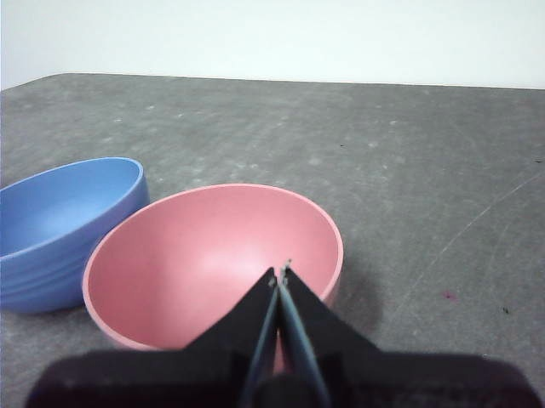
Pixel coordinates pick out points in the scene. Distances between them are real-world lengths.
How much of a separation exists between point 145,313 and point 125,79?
0.741 m

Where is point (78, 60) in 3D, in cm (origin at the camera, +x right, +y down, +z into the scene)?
(-47.7, -33.9, 91.7)

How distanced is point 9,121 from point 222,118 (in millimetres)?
379

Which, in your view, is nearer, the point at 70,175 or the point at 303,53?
the point at 70,175

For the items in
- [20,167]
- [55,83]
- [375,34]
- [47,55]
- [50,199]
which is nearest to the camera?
[50,199]

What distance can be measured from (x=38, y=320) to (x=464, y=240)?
0.343 metres

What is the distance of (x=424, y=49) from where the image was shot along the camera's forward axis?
0.679 m

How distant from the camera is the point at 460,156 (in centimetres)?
45.9

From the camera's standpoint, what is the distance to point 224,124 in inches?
23.55

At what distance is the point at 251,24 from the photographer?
2.460 ft

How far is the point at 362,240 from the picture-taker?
1.115 feet

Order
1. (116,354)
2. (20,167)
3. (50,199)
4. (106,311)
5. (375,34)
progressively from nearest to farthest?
1. (116,354)
2. (106,311)
3. (50,199)
4. (20,167)
5. (375,34)

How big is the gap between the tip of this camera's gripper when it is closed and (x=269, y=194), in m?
0.156

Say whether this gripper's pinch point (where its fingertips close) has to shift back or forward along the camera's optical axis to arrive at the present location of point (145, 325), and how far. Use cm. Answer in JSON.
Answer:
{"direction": "forward", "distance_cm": 10.8}

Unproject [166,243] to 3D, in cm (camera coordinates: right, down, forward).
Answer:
(-8.2, 3.0, 28.1)

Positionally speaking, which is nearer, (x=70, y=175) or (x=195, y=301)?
(x=195, y=301)

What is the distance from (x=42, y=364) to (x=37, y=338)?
0.025 m

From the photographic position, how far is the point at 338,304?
0.282 meters

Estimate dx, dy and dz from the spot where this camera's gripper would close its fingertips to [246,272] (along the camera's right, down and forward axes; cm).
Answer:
(-2.5, 2.7, 15.9)

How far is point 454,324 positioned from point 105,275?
22.8 centimetres

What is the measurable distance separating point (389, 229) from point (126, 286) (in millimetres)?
227

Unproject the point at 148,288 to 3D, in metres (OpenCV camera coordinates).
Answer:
(-0.089, 0.058, 0.261)

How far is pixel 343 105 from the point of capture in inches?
24.98

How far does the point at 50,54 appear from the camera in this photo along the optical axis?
0.930 m

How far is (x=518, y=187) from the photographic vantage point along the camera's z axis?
396 mm

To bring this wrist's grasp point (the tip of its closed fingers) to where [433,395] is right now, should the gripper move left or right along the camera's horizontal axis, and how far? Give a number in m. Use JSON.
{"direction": "right", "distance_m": 0.021}

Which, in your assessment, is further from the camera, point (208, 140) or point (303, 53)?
point (303, 53)
